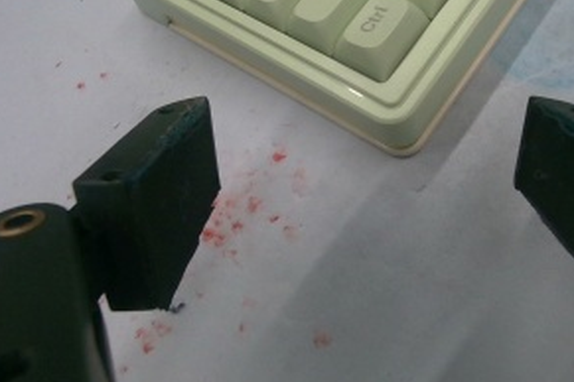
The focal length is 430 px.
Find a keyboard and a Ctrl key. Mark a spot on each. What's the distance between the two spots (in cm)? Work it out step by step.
Keyboard: pixel (358, 6), depth ≈ 12.3 cm
Ctrl key: pixel (383, 30), depth ≈ 11.2 cm
Difference in the image plane ≈ 1.2 cm
Depth difference = 12.3 - 11.2 = 1.1 cm
Distance = √(difference in the image plane² + depth difference²) = √(1.2² + 1.1²) = 1.6 cm
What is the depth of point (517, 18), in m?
0.134
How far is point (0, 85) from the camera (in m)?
0.206
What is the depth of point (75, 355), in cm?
4.8
